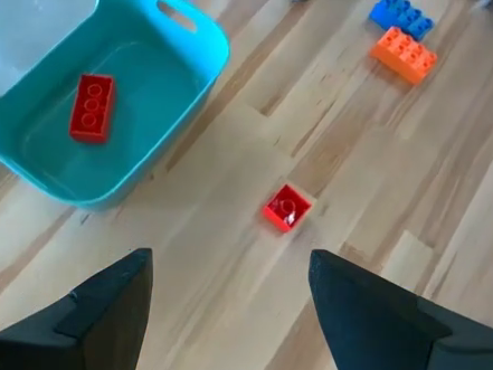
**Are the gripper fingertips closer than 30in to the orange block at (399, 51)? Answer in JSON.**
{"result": true}

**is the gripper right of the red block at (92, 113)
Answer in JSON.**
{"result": true}

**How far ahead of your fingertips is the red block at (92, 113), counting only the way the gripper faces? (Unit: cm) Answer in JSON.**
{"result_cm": 25.5}

